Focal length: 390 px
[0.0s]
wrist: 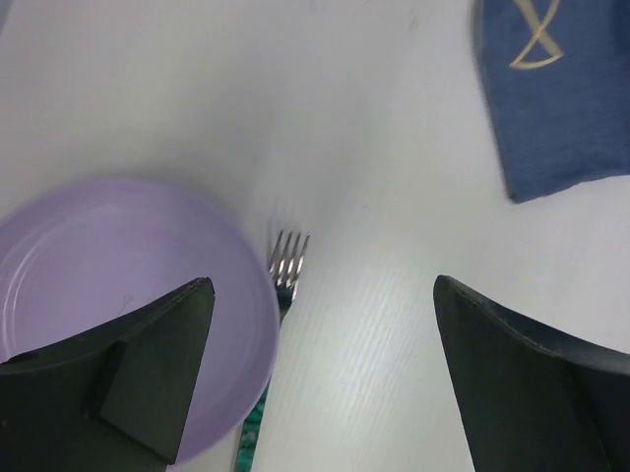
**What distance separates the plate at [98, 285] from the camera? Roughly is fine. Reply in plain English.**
27 cm, roughly.

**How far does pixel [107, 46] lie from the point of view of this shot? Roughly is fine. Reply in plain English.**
Somewhere near 26 cm.

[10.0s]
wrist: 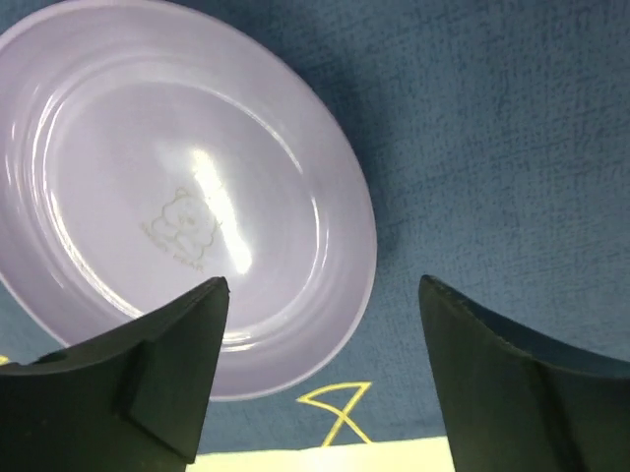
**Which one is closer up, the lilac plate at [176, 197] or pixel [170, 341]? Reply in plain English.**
Going with pixel [170, 341].

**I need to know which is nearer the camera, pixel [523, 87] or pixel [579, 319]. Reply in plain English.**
Pretty sure it's pixel [523, 87].

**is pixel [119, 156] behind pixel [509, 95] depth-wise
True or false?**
True

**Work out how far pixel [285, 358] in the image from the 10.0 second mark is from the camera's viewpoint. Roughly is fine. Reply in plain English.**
I'd say 22 cm.

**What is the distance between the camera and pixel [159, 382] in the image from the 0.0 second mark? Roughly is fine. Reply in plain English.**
10 cm, roughly.

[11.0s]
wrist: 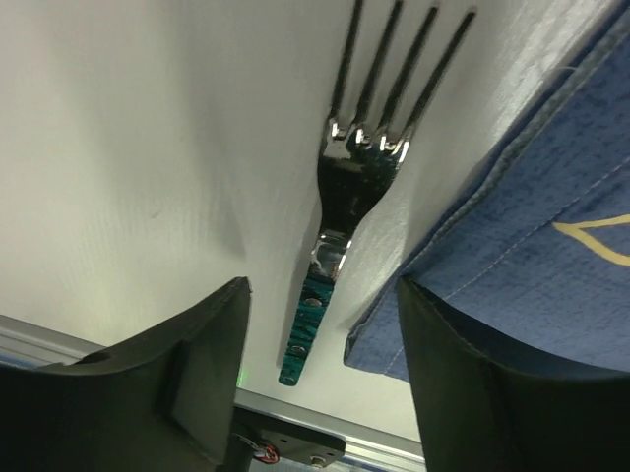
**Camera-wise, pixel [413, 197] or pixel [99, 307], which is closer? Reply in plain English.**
It looks like pixel [413, 197] is nearer.

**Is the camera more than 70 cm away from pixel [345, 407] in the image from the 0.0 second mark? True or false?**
False

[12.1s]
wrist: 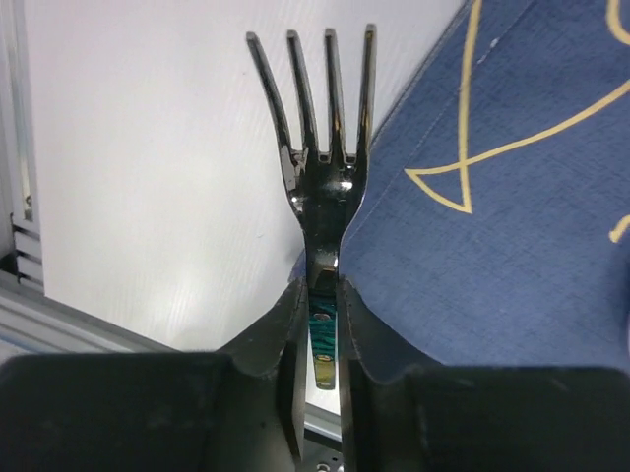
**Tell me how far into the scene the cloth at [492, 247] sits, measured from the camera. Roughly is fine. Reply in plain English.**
24 cm, roughly.

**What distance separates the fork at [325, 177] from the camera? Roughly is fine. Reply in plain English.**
Close to 12 cm.

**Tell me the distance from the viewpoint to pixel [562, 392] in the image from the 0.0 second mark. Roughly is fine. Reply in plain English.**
About 7 cm.

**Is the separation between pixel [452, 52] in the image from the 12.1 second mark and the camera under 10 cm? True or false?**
False

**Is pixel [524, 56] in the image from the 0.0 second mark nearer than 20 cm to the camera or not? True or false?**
False

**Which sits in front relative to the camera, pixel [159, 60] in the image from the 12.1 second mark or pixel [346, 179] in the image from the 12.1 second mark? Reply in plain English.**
Closer: pixel [346, 179] in the image from the 12.1 second mark

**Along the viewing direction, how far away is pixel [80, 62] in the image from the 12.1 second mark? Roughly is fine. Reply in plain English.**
About 23 cm.

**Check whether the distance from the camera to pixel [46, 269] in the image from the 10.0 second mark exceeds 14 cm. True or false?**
True

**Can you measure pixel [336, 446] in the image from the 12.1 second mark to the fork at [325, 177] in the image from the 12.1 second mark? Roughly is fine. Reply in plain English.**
Roughly 35 cm in a straight line.

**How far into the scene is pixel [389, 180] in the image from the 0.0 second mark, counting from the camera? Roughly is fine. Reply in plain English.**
About 30 cm from the camera.

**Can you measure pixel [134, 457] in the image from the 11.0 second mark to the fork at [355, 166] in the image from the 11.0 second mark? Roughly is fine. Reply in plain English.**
Around 9 cm.

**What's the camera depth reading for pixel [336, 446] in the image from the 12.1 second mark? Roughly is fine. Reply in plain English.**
That's 39 cm.

